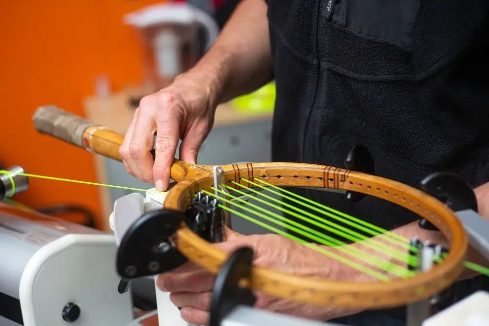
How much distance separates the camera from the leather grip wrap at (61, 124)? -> about 1172 mm
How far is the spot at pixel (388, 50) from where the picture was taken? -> about 1034 mm
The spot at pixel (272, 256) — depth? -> about 829 mm
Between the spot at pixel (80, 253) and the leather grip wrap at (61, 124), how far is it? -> about 254 mm
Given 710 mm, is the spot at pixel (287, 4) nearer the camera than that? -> no
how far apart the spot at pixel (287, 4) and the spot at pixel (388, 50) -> about 198 mm
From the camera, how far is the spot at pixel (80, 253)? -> about 999 mm
